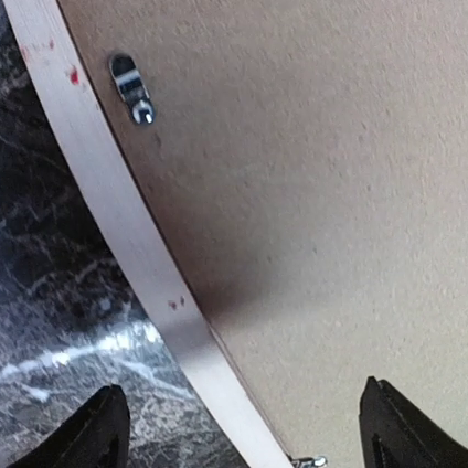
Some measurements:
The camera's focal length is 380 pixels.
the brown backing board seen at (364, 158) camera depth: 14 cm.
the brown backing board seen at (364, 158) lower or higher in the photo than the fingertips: Higher.
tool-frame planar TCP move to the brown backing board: Right: 5 cm / up: 5 cm.
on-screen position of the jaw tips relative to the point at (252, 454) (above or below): Above.
